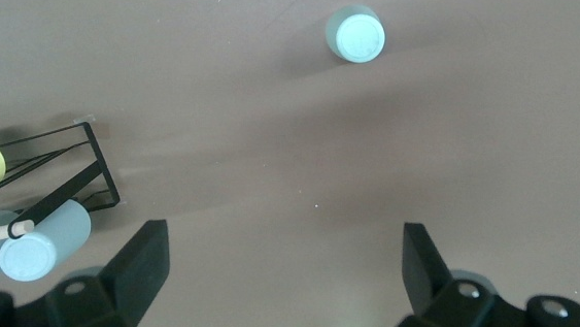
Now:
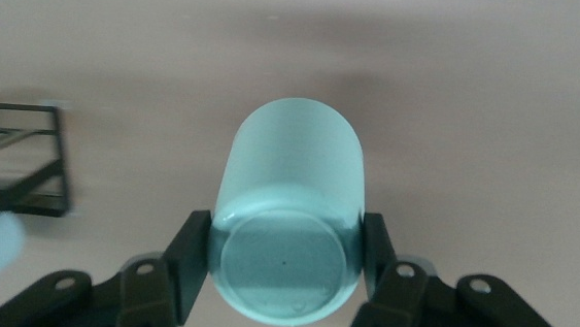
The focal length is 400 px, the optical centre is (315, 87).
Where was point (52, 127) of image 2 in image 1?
[85, 138]
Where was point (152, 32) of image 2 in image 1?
[137, 40]
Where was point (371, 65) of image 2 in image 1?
[299, 11]
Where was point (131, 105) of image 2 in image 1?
[138, 101]
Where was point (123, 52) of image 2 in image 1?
[120, 62]
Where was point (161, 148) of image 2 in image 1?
[170, 126]
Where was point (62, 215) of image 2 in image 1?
[114, 205]
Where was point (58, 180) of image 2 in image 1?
[101, 177]
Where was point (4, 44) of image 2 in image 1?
[34, 87]
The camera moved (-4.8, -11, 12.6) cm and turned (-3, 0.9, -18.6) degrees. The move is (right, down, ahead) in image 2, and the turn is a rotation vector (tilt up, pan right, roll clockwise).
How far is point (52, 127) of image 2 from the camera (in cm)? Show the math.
Same point in image 1: (85, 138)
Lens distortion: small
Corrected for the turn = (85, 138) rotated by (3, -0.9, 18.6) degrees = (76, 40)
Shift in y = 40 - 127 = -87 px
Pixels from centre = 40 - 87 = -47 px
Depth = (focal length * move down - pixels from centre * move ahead) / shift = (400 * (-11) - (-47) * 12.6) / (-87) = (-4400 - (-592.2)) / (-87) = -3807.8 / (-87) = 43.8 cm
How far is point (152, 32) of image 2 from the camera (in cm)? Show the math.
Same point in image 1: (137, 40)
Lens distortion: small
Corrected for the turn = (137, 40) rotated by (3, -0.9, 18.6) degrees = (156, -38)
Shift in y = -38 - 32 = -70 px
Pixels from centre = -38 - 87 = -125 px
Depth = (focal length * move down - pixels from centre * move ahead) / shift = (400 * (-11) - (-125) * 12.6) / (-70) = (-4400 - (-1575)) / (-70) = -2825 / (-70) = 40.4 cm
